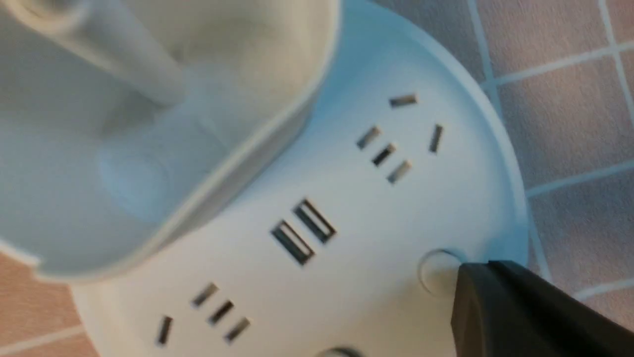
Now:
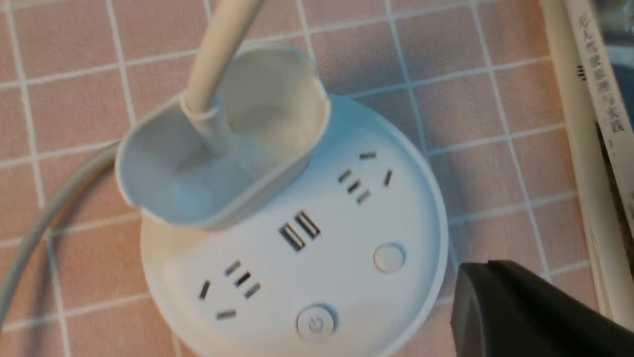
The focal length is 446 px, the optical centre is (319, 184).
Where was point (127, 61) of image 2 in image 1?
out of view
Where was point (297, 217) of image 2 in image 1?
[298, 209]
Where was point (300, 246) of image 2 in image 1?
[306, 256]
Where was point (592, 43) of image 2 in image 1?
out of view
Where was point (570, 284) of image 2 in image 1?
out of view
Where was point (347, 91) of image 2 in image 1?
out of view
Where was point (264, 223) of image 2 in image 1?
[247, 219]
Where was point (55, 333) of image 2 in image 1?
out of view
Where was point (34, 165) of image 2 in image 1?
out of view
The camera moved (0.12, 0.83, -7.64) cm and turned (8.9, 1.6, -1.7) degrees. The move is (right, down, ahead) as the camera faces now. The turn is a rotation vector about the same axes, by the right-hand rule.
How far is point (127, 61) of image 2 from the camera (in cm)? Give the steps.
Same point in image 1: out of view, so can't triangulate
Depth by eye: about 21.2 cm
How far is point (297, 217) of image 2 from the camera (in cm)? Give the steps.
Same point in image 1: (298, 209)
Lens distortion: small
With the camera's turn undone = (298, 209) rotated by (-8.9, -1.6, 1.7) degrees = (283, 279)
Disparity in y = 279 - 217 = 62 px
Pixels from centre = 279 - 184 = 95 px
Depth = (focal length * move down - pixels from centre * move ahead) / disparity = (446 * 0.83 - 95 * (-7.64)) / 62 = (370.18 - (-725.8)) / 62 = 1095.98 / 62 = 17.7 cm
